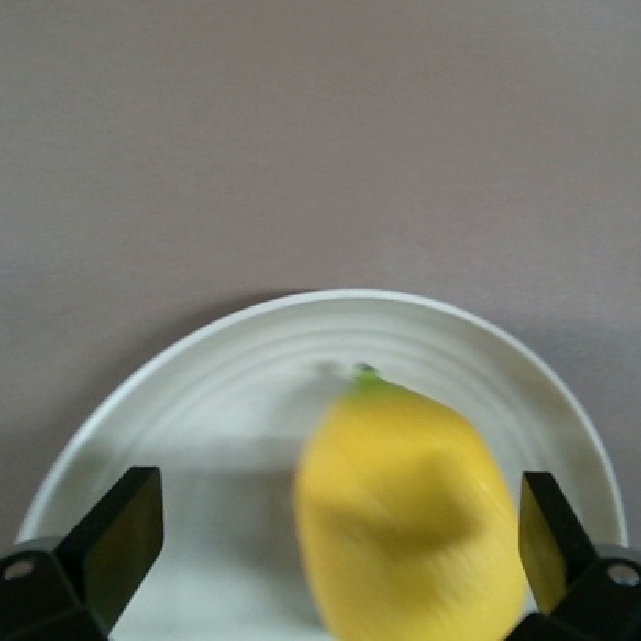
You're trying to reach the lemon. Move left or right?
right
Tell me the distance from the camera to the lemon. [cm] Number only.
15.6
